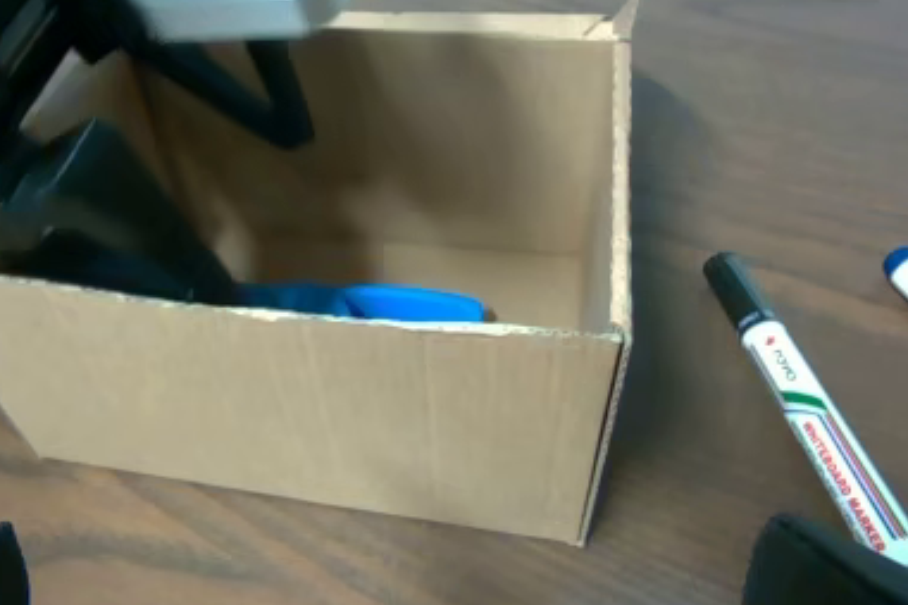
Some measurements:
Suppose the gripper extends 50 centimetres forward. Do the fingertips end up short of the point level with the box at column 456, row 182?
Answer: Nope
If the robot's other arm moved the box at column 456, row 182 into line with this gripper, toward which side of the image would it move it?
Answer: Left
